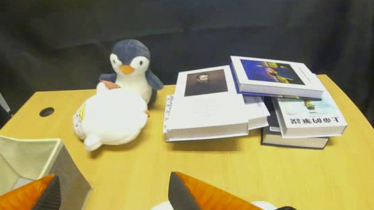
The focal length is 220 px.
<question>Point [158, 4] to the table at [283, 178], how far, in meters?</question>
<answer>0.682</answer>
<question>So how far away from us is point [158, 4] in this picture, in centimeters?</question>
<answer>68.0</answer>
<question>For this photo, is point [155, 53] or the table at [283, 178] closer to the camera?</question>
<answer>table at [283, 178]</answer>
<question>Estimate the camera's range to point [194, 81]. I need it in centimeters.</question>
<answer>62.8</answer>
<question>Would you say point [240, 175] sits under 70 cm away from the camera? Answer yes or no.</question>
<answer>yes</answer>
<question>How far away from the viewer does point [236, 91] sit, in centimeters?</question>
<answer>53.7</answer>
